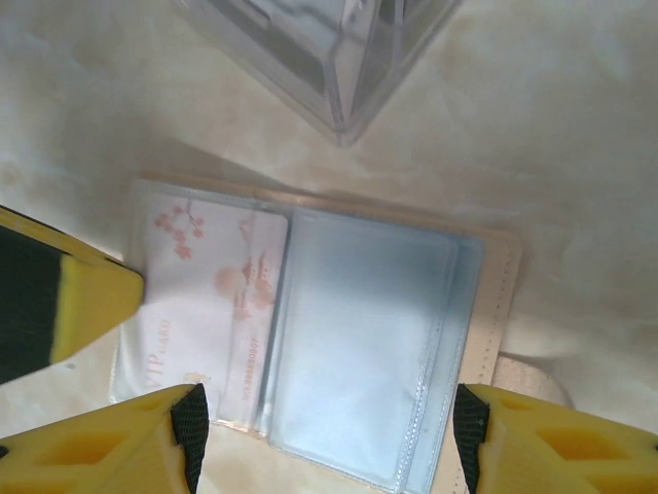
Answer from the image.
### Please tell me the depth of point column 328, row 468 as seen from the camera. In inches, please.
Its depth is about 6.4 inches.

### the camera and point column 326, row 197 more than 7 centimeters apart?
yes

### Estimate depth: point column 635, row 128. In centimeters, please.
I'd say 12.2 centimeters.

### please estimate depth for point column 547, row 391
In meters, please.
0.134 meters, roughly.

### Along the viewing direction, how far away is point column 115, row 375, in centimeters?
It's 20.2 centimeters away.

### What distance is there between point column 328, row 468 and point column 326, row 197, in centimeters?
Estimated: 10.9 centimeters.

